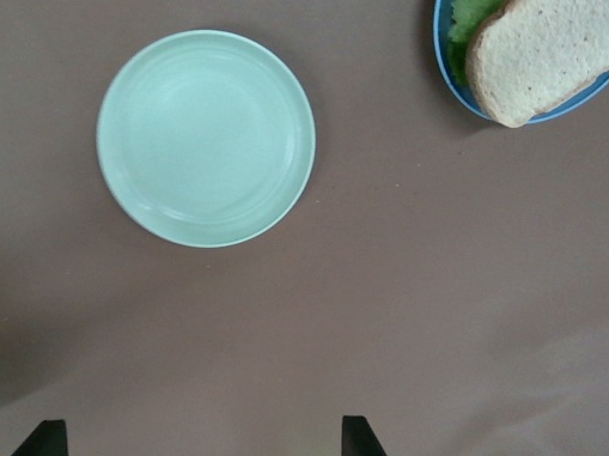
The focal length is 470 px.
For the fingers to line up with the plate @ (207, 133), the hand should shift 1.8 cm left.
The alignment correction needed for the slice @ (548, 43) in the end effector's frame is 27.2 cm right and 21.8 cm up.
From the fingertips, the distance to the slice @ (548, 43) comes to 42.5 cm.
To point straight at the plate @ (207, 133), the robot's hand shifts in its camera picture up.
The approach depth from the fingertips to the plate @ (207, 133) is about 28.8 cm.
